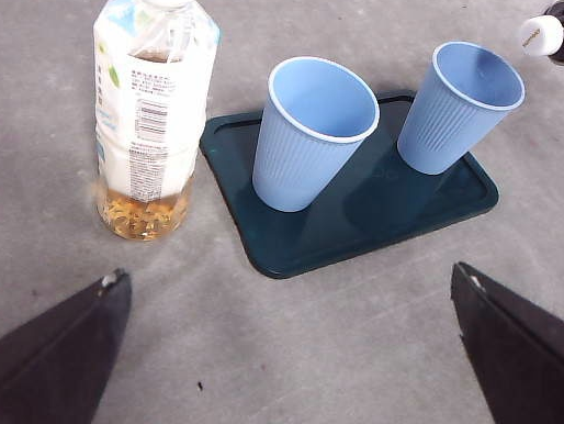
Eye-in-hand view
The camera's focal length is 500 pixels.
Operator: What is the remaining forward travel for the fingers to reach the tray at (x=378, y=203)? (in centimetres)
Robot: 30
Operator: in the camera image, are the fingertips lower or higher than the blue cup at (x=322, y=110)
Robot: lower
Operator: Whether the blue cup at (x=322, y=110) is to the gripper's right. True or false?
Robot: true
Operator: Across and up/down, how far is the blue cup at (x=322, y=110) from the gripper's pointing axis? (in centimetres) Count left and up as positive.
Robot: [-2, -3]
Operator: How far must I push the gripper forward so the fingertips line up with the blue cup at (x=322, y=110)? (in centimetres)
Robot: 29
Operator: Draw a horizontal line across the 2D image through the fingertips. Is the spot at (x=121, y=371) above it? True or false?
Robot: false
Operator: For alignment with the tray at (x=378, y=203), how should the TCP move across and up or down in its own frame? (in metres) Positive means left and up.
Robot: [-0.08, -0.12]
